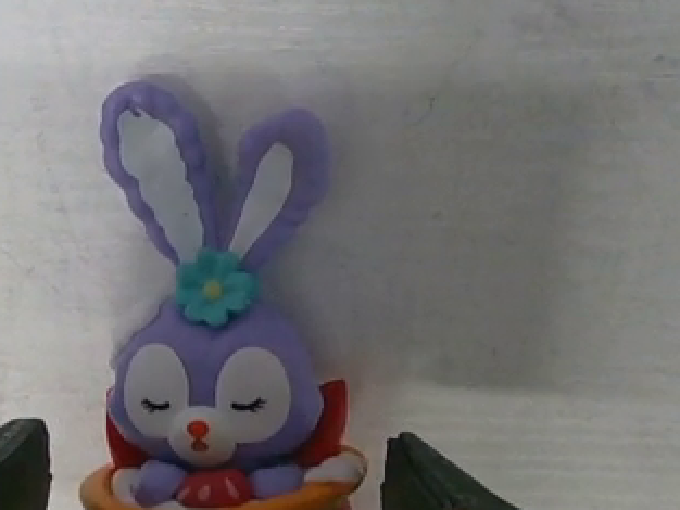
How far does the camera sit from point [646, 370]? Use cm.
16.2 centimeters

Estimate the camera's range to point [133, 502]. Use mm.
140 millimeters

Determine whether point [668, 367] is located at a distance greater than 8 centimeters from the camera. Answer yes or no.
Yes

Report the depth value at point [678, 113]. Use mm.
143 millimeters

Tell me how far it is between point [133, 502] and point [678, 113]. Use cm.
10.8 centimeters

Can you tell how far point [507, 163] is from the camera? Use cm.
14.9 centimeters

